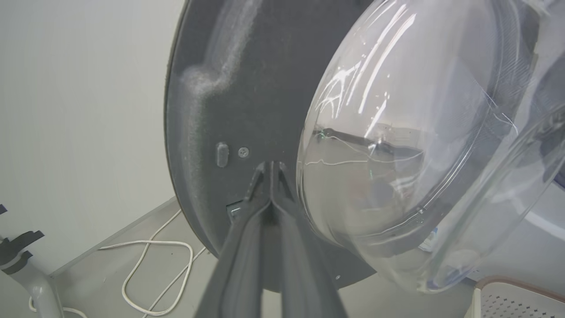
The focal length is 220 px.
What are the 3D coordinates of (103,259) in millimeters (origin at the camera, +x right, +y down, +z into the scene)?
(-659, 398, 767)

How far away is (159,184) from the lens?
918mm

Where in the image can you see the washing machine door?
[238,88]

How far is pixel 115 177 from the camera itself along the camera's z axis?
776 mm

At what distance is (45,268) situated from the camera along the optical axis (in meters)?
0.680

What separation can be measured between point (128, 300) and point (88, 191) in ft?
1.272

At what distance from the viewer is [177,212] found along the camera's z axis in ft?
3.103

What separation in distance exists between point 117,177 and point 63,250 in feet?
0.998

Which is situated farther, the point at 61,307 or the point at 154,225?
the point at 154,225

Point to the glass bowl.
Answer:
(397,133)

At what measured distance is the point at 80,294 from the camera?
2.131 feet

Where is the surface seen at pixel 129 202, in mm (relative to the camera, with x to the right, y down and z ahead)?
(-603, 198, 844)

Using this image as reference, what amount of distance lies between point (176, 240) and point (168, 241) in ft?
0.112

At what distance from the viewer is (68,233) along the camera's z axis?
71.0cm

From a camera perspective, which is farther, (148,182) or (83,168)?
(148,182)

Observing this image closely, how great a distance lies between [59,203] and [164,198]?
35.6 centimetres

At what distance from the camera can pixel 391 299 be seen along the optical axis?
528 mm

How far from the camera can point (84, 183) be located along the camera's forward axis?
0.705 m

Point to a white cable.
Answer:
(150,260)

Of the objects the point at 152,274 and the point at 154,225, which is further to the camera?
the point at 154,225
